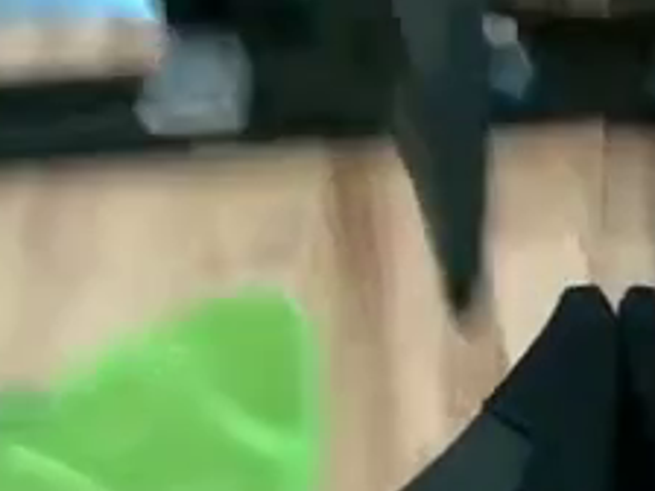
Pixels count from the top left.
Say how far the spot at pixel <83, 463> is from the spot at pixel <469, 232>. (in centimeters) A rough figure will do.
29 cm
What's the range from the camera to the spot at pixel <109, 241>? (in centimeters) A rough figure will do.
50 cm
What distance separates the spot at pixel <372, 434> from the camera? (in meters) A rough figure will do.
0.38 m
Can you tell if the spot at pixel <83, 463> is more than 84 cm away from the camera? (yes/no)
no
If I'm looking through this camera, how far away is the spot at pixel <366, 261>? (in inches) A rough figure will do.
18 in
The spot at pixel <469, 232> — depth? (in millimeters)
131 mm
